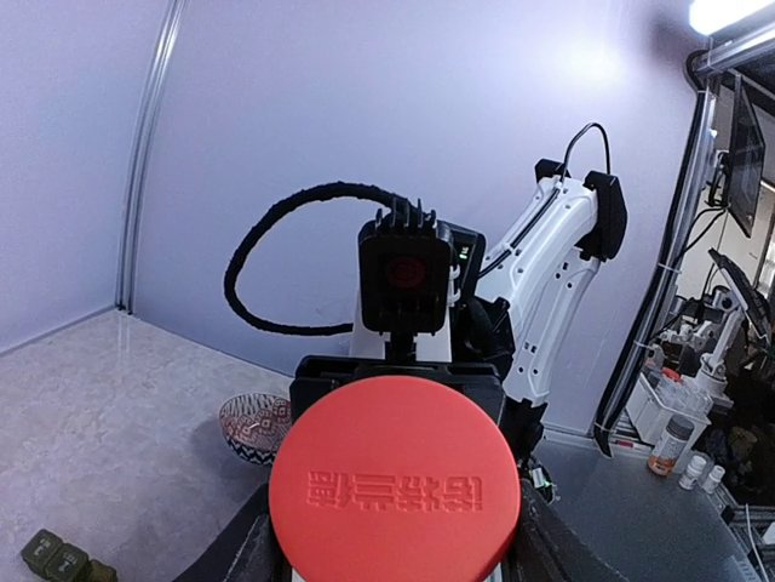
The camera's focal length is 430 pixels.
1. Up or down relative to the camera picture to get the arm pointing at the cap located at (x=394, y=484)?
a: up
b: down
a
